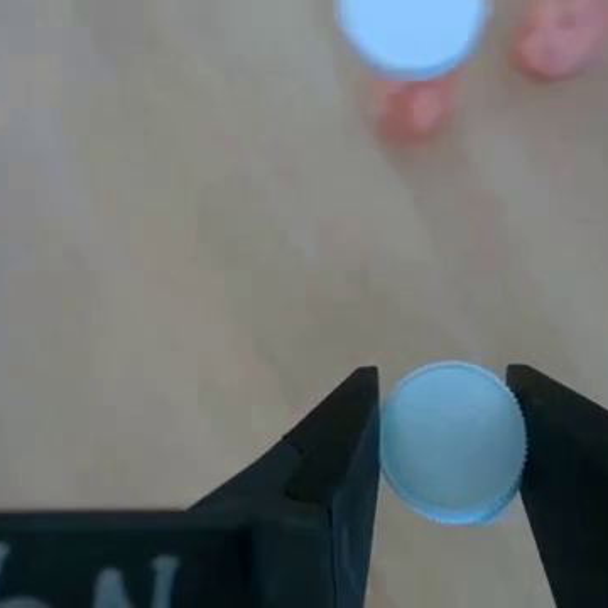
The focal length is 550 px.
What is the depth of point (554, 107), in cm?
15.7
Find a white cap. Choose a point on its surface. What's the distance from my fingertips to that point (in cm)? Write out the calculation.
Where the fingertips would meet: pixel (434, 396), depth ≈ 10.9 cm
White cap: pixel (414, 36), depth ≈ 10.0 cm
Ahead = object depth − fingertip depth = 10.0 − 10.9 = -0.9 cm
Right of the fingertips ≈ -0.4 cm
Down from the fingertips ≈ -6.8 cm
Distance = √(ahead² + right² + down²) = √((-0.9)² + (-0.4)² + (-6.8)²) = 6.9 cm
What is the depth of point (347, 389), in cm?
9.0
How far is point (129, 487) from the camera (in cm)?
31.2
